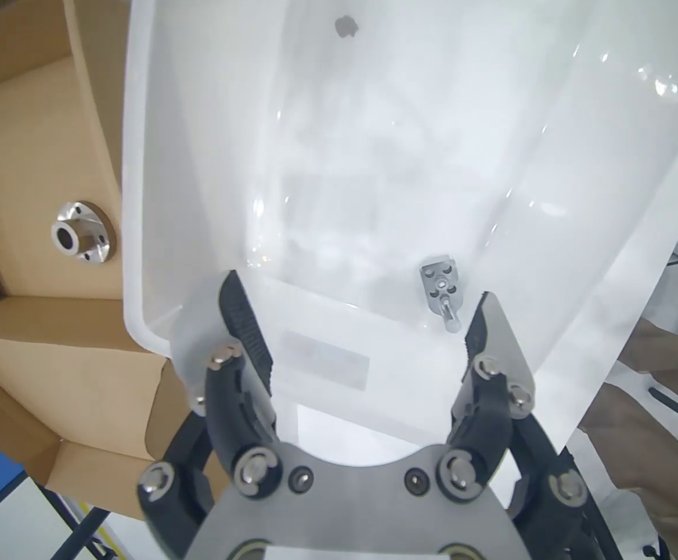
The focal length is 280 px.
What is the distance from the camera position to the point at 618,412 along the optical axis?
0.55m

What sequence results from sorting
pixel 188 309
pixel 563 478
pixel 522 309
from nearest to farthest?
pixel 563 478 < pixel 188 309 < pixel 522 309

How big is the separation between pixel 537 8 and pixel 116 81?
235 mm

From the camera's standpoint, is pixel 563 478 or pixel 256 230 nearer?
pixel 563 478

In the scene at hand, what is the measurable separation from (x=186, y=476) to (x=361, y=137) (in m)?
0.19

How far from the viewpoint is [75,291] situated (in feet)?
0.81

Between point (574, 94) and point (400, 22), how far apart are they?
0.11 meters

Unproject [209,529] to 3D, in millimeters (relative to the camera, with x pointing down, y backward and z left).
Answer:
(50, -52, 26)

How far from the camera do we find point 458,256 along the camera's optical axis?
0.638 feet

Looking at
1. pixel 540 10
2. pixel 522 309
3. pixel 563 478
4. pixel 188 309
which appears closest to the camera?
pixel 563 478

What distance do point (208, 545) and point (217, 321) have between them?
0.06 meters

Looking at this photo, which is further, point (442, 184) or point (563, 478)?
point (442, 184)

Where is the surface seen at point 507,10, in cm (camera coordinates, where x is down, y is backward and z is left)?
(-14.7, -14.1, -9.2)

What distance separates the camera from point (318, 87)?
171 millimetres

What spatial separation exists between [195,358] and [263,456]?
1.71 inches

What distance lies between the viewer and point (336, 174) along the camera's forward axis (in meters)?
0.19

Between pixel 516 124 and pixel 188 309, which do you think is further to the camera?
pixel 516 124

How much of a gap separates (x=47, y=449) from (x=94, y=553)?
8.473ft

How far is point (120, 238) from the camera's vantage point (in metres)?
0.23

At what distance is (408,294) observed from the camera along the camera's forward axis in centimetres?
21.0

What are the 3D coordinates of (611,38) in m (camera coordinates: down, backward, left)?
(-0.135, -0.134, -0.151)

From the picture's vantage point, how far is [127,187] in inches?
4.75

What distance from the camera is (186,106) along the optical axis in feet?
0.43
